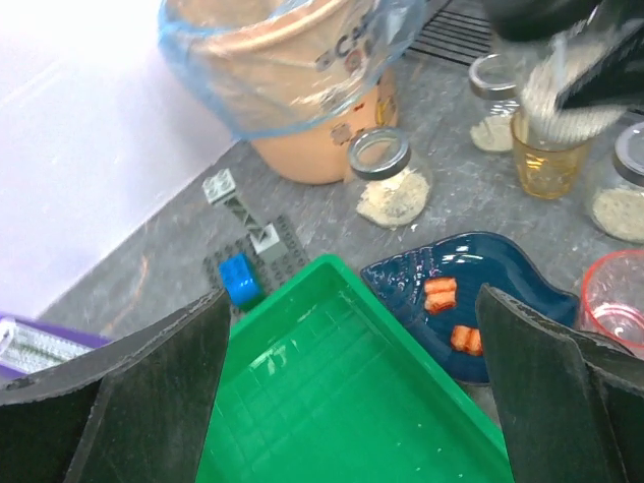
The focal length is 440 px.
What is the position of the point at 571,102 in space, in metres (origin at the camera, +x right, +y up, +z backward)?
(0.142, 0.079, -0.236)

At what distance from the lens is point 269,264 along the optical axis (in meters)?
0.555

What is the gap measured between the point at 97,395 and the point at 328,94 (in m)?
0.436

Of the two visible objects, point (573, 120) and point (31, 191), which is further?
point (31, 191)

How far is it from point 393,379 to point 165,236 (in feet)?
1.329

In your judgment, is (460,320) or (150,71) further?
(150,71)

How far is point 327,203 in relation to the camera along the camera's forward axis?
23.32 inches

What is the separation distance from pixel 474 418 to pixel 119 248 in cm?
56.1

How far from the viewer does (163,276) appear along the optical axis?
622 mm

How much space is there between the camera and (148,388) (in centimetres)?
9.1

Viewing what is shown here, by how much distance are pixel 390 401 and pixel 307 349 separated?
108mm

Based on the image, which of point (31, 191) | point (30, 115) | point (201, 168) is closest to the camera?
point (30, 115)

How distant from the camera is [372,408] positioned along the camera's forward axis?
42.5cm

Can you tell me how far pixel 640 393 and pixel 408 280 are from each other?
40.7 centimetres

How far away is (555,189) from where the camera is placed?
0.469 metres

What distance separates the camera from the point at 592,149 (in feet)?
1.630

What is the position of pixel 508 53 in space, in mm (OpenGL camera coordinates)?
(107, 108, -242)

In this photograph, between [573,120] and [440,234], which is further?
[440,234]

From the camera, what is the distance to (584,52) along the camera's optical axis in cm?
22.8

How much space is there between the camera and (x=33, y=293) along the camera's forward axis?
0.649 meters

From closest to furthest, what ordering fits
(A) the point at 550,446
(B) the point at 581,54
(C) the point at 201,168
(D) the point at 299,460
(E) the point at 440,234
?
(A) the point at 550,446
(B) the point at 581,54
(D) the point at 299,460
(E) the point at 440,234
(C) the point at 201,168

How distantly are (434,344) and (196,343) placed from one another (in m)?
0.343

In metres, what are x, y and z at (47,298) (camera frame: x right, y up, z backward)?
(-0.395, -0.083, -0.665)
